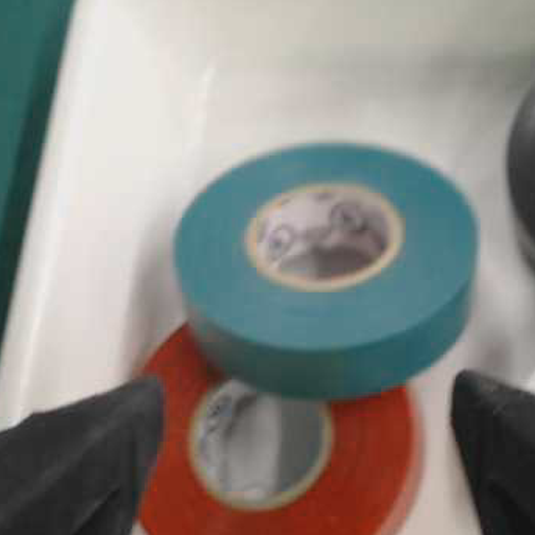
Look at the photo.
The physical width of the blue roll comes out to 66 mm.
